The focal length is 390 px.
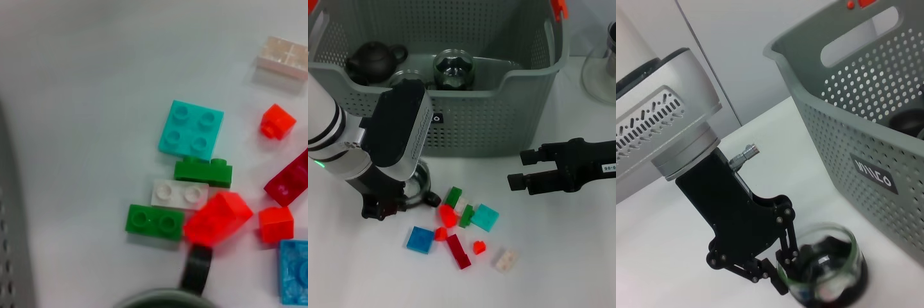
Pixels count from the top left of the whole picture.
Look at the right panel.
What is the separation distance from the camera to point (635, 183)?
78.0 centimetres

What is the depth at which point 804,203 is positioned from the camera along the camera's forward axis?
1.610 ft

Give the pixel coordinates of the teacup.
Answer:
(829,263)

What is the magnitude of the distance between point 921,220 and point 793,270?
0.120 meters

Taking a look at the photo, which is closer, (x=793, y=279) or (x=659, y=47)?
(x=793, y=279)

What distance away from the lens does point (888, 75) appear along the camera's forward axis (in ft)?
1.685

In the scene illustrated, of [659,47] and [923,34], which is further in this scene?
[659,47]

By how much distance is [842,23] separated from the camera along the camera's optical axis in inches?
18.32

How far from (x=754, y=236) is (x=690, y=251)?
218 mm

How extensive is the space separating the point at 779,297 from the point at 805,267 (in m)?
0.050

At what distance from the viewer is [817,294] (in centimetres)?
34.1

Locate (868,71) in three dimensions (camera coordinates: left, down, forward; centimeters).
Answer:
(-12.5, -10.5, 50.4)

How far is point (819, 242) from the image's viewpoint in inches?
14.99

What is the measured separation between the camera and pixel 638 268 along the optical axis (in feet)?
1.720

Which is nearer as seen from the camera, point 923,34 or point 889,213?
point 889,213

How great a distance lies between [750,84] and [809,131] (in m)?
0.367

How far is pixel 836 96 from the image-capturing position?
0.498 meters

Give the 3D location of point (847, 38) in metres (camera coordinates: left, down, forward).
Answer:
(-0.163, -0.243, 0.833)
